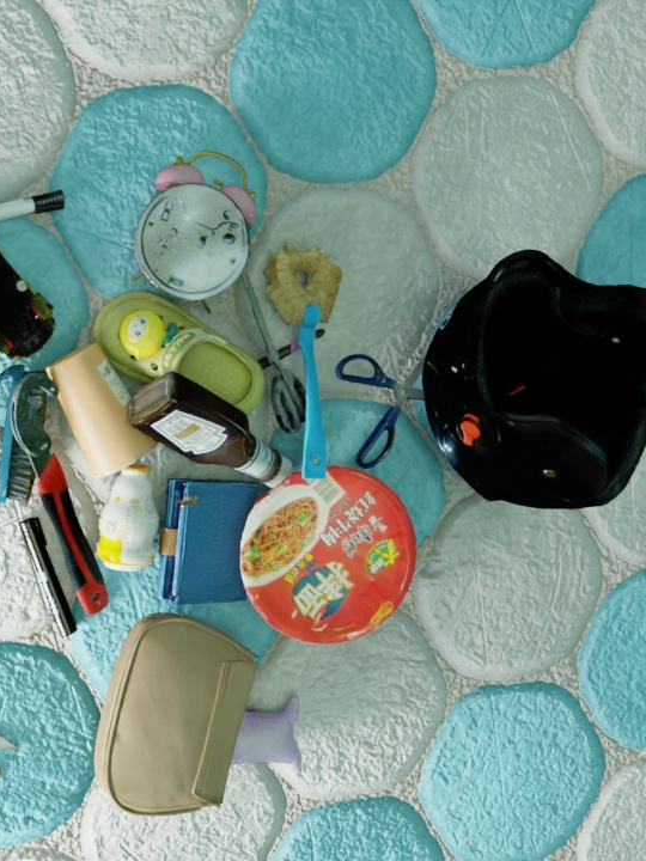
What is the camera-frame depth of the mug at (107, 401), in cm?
111.7
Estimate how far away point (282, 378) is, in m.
1.137
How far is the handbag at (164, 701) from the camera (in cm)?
115.3
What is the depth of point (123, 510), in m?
1.112
